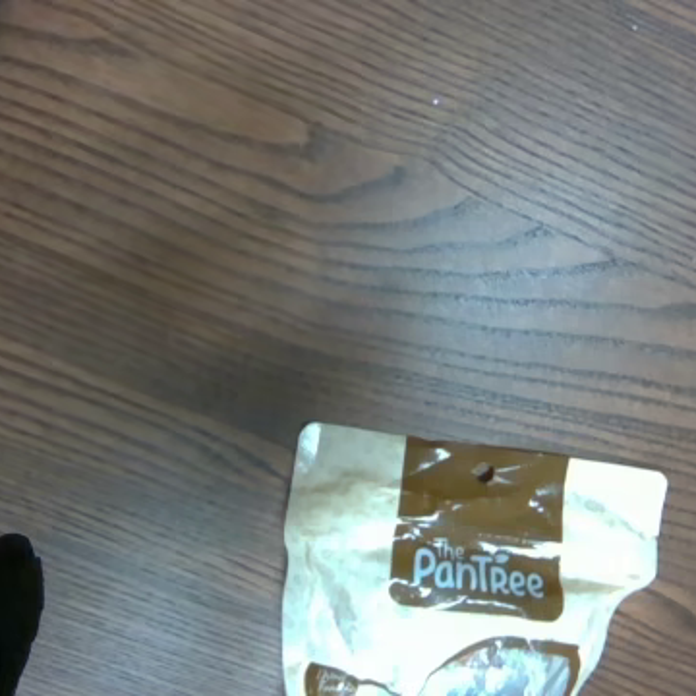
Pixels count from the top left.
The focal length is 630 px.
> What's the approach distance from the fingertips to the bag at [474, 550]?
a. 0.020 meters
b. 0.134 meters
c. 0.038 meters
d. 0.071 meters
b
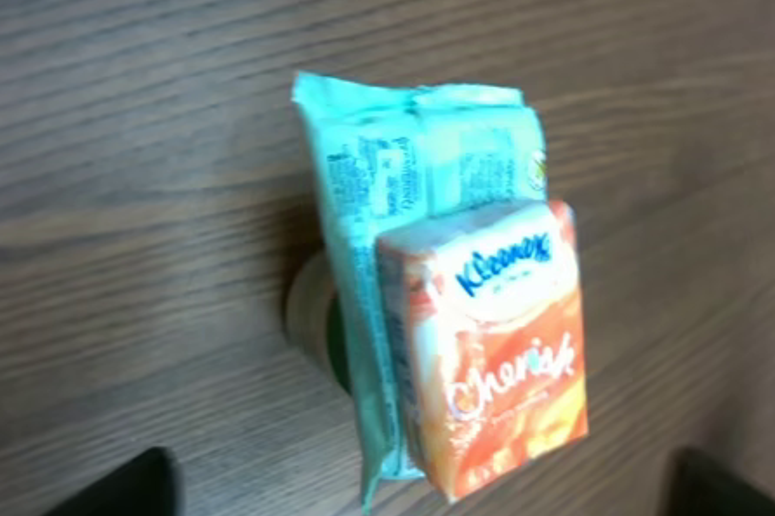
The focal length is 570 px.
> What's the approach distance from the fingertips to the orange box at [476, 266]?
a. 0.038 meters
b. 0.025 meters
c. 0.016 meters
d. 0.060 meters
d
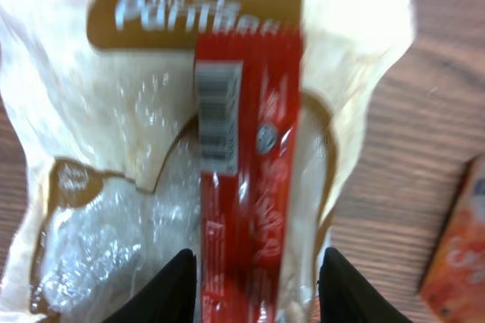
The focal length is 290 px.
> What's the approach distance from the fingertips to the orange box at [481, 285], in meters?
0.014 meters
